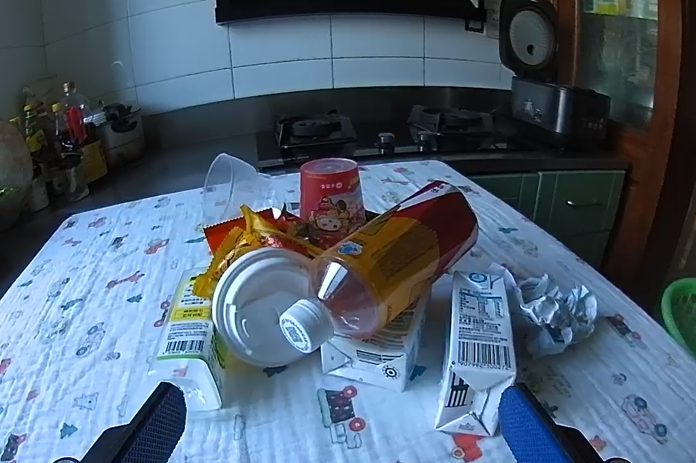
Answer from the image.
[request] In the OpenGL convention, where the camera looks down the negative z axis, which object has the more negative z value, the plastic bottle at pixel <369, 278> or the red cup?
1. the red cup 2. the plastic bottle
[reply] 1. the red cup
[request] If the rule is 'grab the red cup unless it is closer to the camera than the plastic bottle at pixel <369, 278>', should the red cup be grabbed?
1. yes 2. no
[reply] 1. yes
